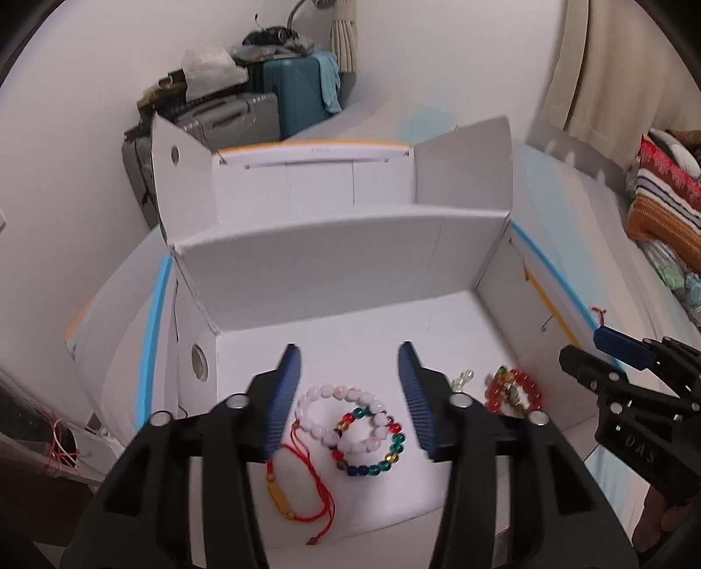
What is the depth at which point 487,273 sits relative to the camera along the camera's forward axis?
305 millimetres

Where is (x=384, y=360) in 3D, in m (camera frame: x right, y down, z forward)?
(0.036, 0.072, 0.262)

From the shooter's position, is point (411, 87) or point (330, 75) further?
point (411, 87)

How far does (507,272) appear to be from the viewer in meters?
0.270

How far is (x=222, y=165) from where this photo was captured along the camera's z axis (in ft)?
1.175

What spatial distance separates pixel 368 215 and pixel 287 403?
16.5 centimetres

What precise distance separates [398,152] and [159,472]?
1.630ft

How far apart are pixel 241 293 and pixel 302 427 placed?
0.132m

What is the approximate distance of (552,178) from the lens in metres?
0.696

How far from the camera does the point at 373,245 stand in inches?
9.31

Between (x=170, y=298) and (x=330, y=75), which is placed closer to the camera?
(x=170, y=298)

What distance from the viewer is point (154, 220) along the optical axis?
616 millimetres

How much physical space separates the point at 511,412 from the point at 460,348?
95 mm

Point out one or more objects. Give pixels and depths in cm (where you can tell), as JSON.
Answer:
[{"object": "red cord bracelet", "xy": [302, 494]}, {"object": "multicoloured bead bracelet", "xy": [376, 446]}, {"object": "pale pink bead bracelet", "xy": [324, 394]}, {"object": "white cardboard box", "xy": [316, 262], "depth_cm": 23.3}]

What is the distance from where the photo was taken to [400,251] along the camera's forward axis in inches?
9.89

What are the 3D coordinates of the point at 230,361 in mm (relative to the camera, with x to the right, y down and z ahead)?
(-119, 74, 246)

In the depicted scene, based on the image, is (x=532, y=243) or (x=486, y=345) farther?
(x=486, y=345)

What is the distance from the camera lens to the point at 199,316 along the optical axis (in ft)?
0.739
